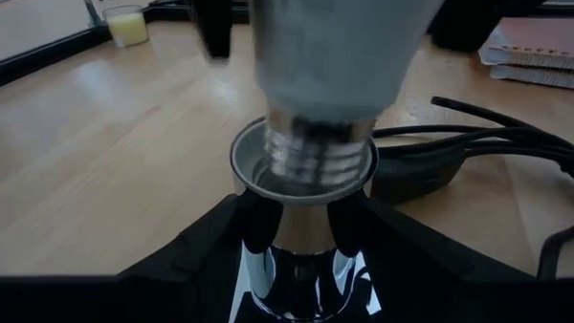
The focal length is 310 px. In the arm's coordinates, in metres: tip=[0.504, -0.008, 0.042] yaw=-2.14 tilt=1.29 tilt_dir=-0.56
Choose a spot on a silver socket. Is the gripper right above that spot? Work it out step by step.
Silver socket: pixel (302, 163)
Where the gripper would land: (295, 280)
Gap right in the picture ≈ -0.001 m
Gap up in the picture ≈ -0.017 m (measured parallel to the ground, though from here the point appears above the landing spot)
Picture right, in the arm's axes = (cos(yaw), sin(yaw)) = (cos(-2.14), sin(-2.14)) = (-0.539, -0.842)
Picture up, in the arm's axes = (-sin(yaw), cos(yaw)) = (0.842, -0.539)
Move = gap right × picture right + gap up × picture up = -0.001 × (-0.539, -0.842) + (-0.017) × (0.842, -0.539) = (-0.014, 0.010) m
New position = tip + move = (0.504, -0.008) + (-0.014, 0.010) = (0.490, 0.002) m
Distance to move = √((-0.014)² + 0.010²) = 0.017 m
Lined up (within 0.02 m)? 0.017 < 0.02, so yes
